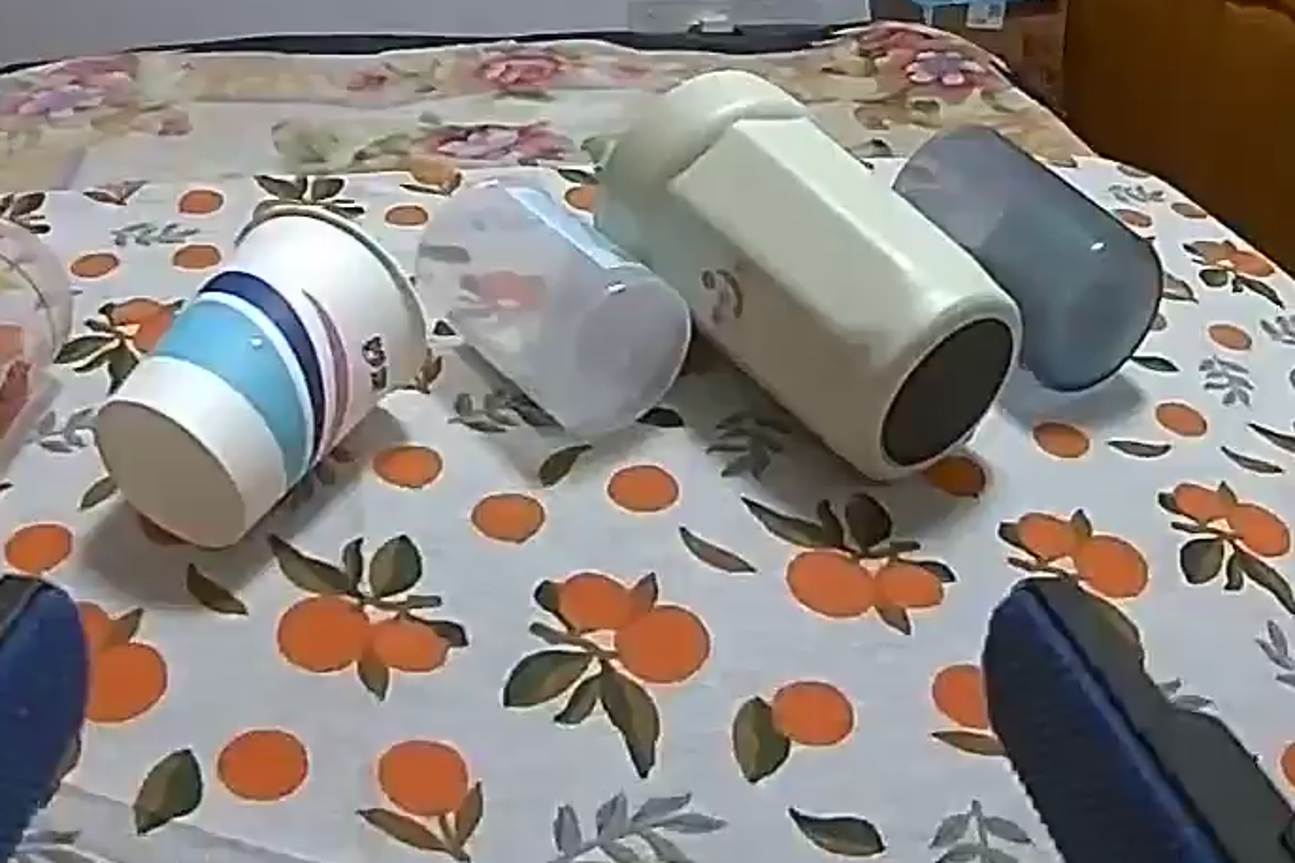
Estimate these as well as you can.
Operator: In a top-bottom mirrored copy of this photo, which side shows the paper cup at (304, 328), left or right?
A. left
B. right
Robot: A. left
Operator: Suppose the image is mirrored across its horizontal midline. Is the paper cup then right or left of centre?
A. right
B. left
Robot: B. left
